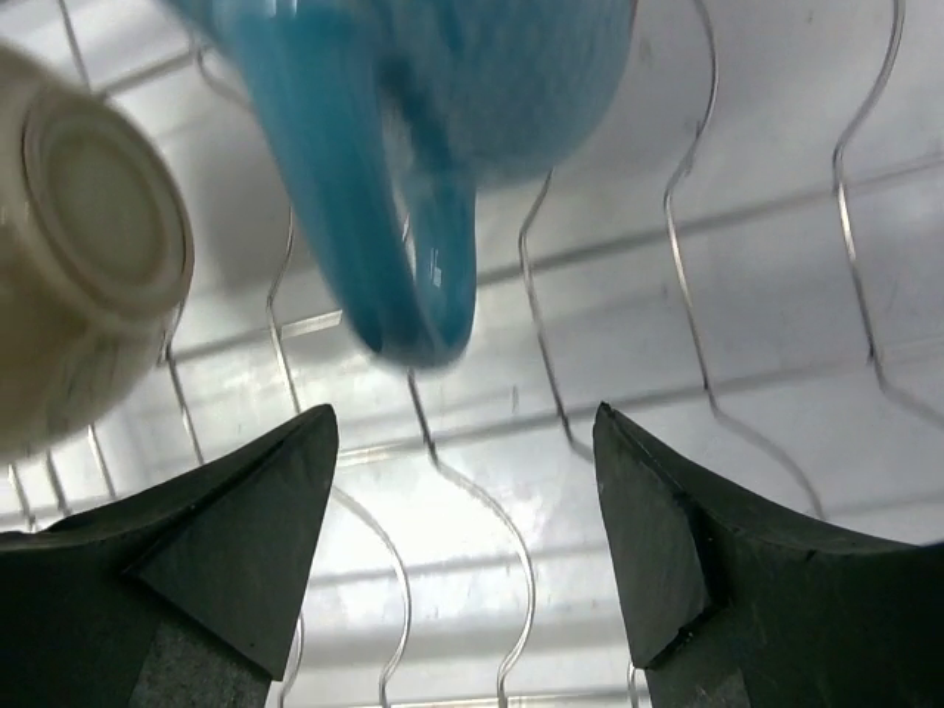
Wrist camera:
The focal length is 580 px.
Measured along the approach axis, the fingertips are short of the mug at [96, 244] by 0.7 in.
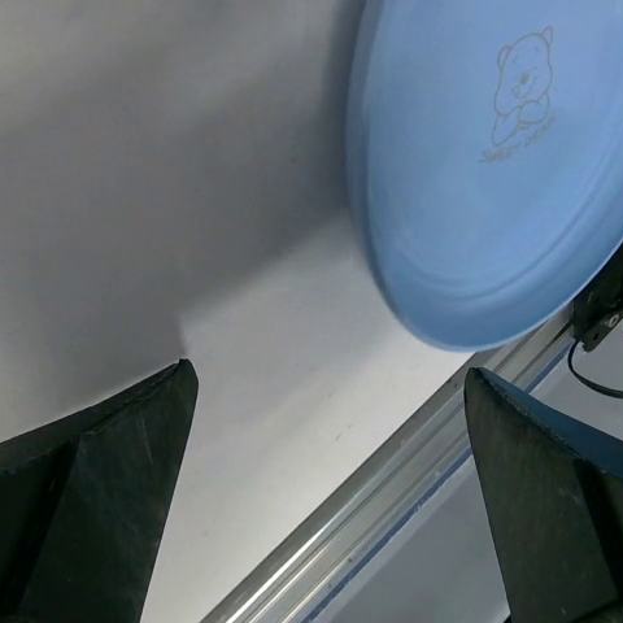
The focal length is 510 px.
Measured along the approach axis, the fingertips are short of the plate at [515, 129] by 4.1 in.
